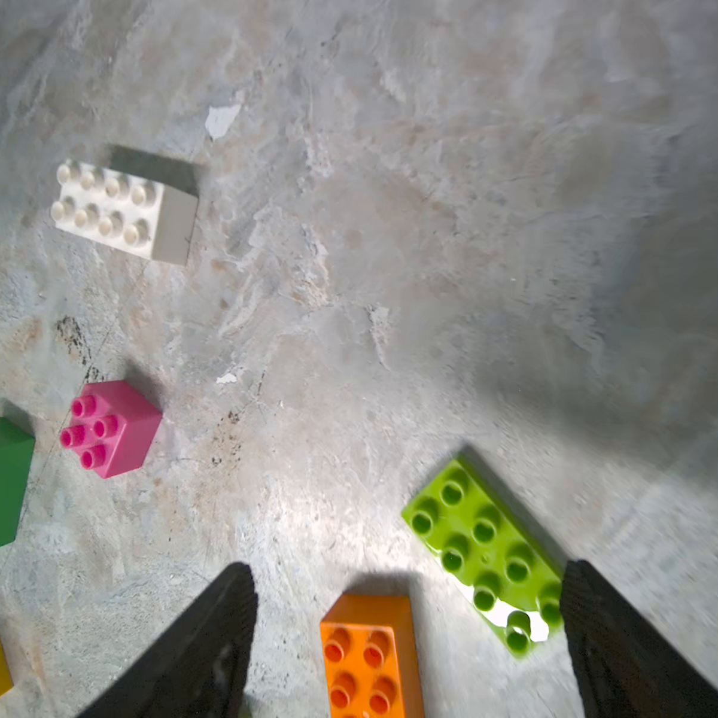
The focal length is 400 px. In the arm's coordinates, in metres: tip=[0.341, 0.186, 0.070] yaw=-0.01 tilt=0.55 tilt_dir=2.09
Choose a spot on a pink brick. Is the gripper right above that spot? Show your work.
Pink brick: pixel (113, 427)
Spot straight below the gripper: (451, 497)
Offset right in the picture ≈ -0.160 m
Offset up in the picture ≈ 0.017 m
Picture right, in the arm's axes = (cos(yaw), sin(yaw)) = (cos(-0.01), sin(-0.01)) = (1.000, -0.010)
Picture up, in the arm's axes = (-sin(yaw), cos(yaw)) = (0.010, 1.000)
Move = offset right × picture right + offset up × picture up = -0.160 × (1.000, -0.010) + 0.017 × (0.010, 1.000) = (-0.160, 0.019) m
Goal = tip + move = (0.341, 0.186) + (-0.160, 0.019) = (0.181, 0.205) m
Length of the move = √((-0.160)² + 0.019²) = 0.161 m
Lined up (within 0.02 m)? 0.161 ≥ 0.02, so no
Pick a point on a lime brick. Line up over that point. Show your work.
Lime brick: pixel (465, 525)
Spot straight below the gripper: (451, 497)
Offset right in the picture ≈ 0.005 m
Offset up in the picture ≈ -0.010 m
Picture right, in the arm's axes = (cos(yaw), sin(yaw)) = (cos(-0.01), sin(-0.01)) = (1.000, -0.010)
Picture up, in the arm's axes = (-sin(yaw), cos(yaw)) = (0.010, 1.000)
Move = offset right × picture right + offset up × picture up = 0.005 × (1.000, -0.010) + (-0.010) × (0.010, 1.000) = (0.005, -0.010) m
Goal = tip + move = (0.341, 0.186) + (0.005, -0.010) = (0.346, 0.176) m
Length of the move = √(0.005² + (-0.010)²) = 0.011 m
Lined up before the move (within 0.02 m)? 0.011 < 0.02, so yes
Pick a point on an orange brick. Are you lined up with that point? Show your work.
Orange brick: pixel (365, 626)
Spot straight below the gripper: (451, 497)
Offset right in the picture ≈ -0.032 m
Offset up in the picture ≈ -0.050 m
Picture right, in the arm's axes = (cos(yaw), sin(yaw)) = (cos(-0.01), sin(-0.01)) = (1.000, -0.010)
Picture up, in the arm's axes = (-sin(yaw), cos(yaw)) = (0.010, 1.000)
Move = offset right × picture right + offset up × picture up = -0.032 × (1.000, -0.010) + (-0.050) × (0.010, 1.000) = (-0.033, -0.050) m
Goal = tip + move = (0.341, 0.186) + (-0.033, -0.050) = (0.308, 0.136) m
Length of the move = √((-0.033)² + (-0.050)²) = 0.060 m
Lined up (within 0.02 m)? 0.060 ≥ 0.02, so no
